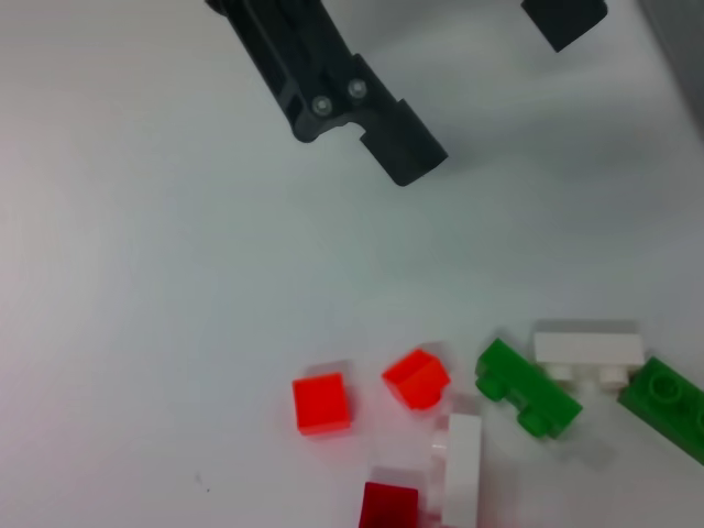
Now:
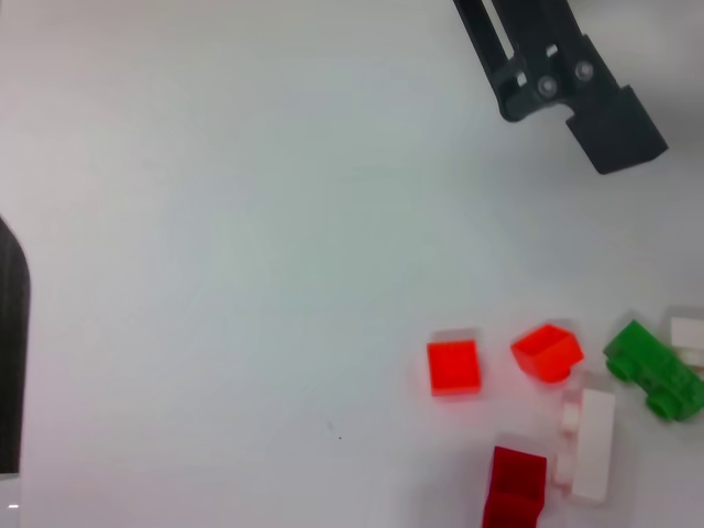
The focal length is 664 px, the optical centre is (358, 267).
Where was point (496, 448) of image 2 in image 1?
[367, 484]
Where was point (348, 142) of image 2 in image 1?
[214, 177]
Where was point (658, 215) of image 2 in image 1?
[523, 229]
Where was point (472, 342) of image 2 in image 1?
[338, 375]
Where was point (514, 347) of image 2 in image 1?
[384, 376]
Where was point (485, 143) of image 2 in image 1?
[353, 170]
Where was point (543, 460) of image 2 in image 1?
[415, 492]
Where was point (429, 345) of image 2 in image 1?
[294, 382]
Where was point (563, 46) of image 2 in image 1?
[344, 71]
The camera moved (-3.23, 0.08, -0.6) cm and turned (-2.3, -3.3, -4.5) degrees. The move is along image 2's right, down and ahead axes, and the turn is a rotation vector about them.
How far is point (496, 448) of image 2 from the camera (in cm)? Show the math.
In image 1: (367, 484)
Lens distortion: small
With the camera's turn undone = (367, 484) rotated by (2.3, 3.3, 4.5) degrees = (389, 457)
Shift in x = 389 - 496 = -107 px
Pixels from centre = 389 - 358 = 31 px
Depth = (focal length * move right - pixels from centre * move ahead) / shift = (664 * (-3.23) - 31 * (-0.6)) / (-107) = (-2144.72 - (-18.6)) / (-107) = -2126.12 / (-107) = 19.9 cm
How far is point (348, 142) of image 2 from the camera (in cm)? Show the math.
In image 1: (214, 177)
Lens distortion: small
With the camera's turn undone = (214, 177) rotated by (2.3, 3.3, 4.5) degrees = (261, 141)
Shift in x = 261 - 348 = -87 px
Pixels from centre = 261 - 358 = -97 px
Depth = (focal length * move right - pixels from centre * move ahead) / shift = (664 * (-3.23) - (-97) * (-0.6)) / (-87) = (-2144.72 - 58.2) / (-87) = -2202.92 / (-87) = 25.3 cm
